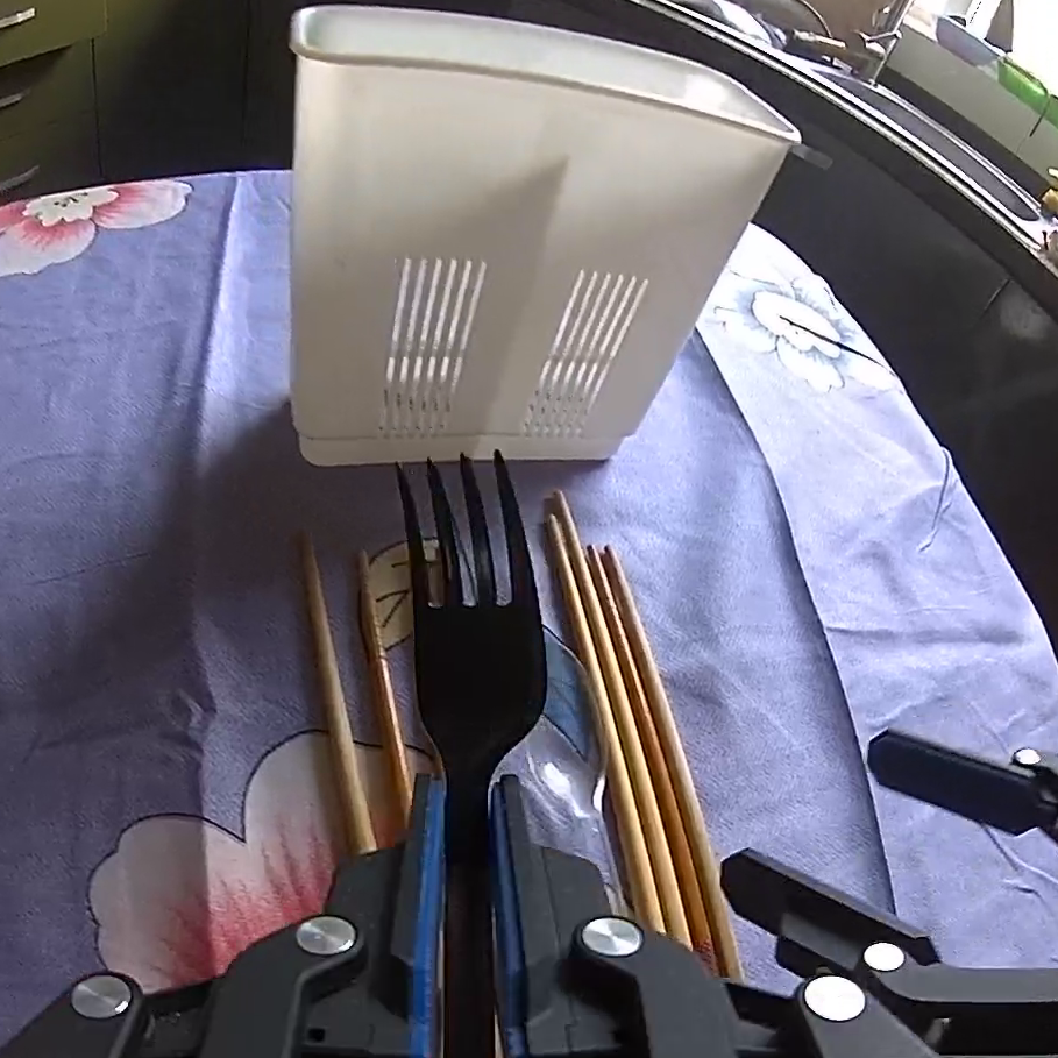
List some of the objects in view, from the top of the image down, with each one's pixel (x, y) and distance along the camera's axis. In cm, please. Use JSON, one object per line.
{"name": "white plastic basket", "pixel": [508, 236], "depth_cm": 17.9}
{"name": "wooden chopstick", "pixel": [399, 776], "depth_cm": 20.5}
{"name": "wooden chopstick", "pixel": [667, 807], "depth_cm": 21.6}
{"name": "wooden chopstick", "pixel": [636, 867], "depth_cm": 20.4}
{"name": "wooden chopstick", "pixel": [668, 901], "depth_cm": 19.9}

